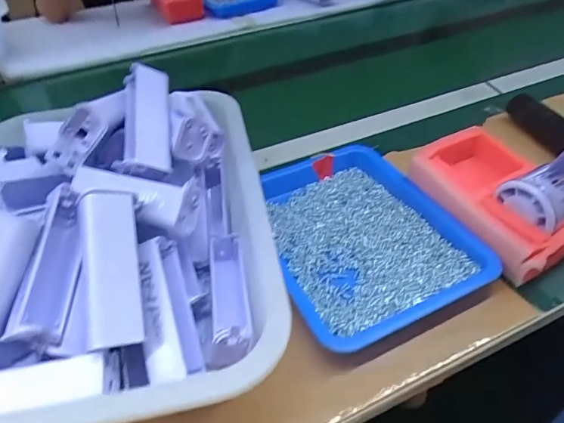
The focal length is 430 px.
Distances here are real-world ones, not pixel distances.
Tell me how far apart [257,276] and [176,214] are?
0.240 ft

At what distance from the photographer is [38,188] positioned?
0.33 m

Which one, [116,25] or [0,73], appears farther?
[116,25]

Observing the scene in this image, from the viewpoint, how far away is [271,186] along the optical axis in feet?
1.50

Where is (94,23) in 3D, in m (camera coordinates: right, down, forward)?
(-0.369, -0.370, 0.843)

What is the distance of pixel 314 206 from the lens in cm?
44.9

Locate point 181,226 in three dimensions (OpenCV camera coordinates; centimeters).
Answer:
(-7.4, 1.1, 31.2)

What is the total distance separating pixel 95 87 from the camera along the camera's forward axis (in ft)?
2.29

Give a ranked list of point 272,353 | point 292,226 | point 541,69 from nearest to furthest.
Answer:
point 272,353 → point 292,226 → point 541,69

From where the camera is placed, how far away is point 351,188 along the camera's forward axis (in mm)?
465

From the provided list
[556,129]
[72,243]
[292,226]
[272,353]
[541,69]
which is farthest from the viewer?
[541,69]

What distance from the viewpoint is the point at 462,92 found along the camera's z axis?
609 millimetres

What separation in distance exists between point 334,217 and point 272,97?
38.3 centimetres

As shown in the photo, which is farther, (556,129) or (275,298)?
(556,129)

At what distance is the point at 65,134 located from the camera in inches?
12.84

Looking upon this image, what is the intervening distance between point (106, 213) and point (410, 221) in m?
0.28

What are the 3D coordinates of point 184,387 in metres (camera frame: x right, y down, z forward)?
(-0.053, 0.096, 0.233)

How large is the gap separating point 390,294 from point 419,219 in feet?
0.33

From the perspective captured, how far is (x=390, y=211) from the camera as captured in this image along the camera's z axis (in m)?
0.44

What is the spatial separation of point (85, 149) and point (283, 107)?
1.664ft

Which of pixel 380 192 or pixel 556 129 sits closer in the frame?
pixel 380 192

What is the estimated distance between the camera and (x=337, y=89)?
816 millimetres

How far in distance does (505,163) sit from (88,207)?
377 millimetres
